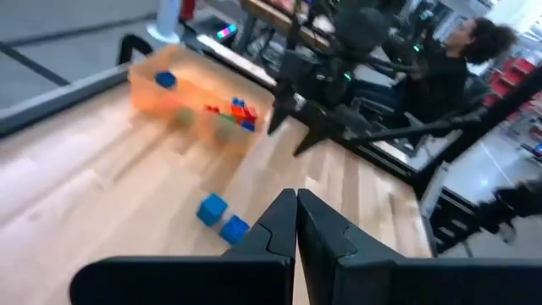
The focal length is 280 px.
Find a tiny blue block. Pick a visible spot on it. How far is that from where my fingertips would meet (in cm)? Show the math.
Where the fingertips would meet: pixel (298, 203), depth ≈ 11.0 cm
Tiny blue block: pixel (213, 207), depth ≈ 38.7 cm
Ahead = object depth - fingertip depth = 38.7 - 11.0 = 27.7 cm
Right of the fingertips ≈ -9.3 cm
Down from the fingertips ≈ 5.4 cm
Distance = √(ahead² + right² + down²) = √(27.7² + (-9.3)² + 5.4²) = 29.7 cm
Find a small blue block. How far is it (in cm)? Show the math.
Location: (234, 230)
Opposite edges: (226, 241), (242, 220)
Apparent size = √((242 - 226)² + (241 - 220)²) = 26 px
True size ≈ 3.6 cm
Distance from the camera = focal length · true size / apparent size = 280 · 3.6 / 26 = 38.8 cm
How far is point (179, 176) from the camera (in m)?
0.433
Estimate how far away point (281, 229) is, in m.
0.071
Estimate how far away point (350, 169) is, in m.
0.680
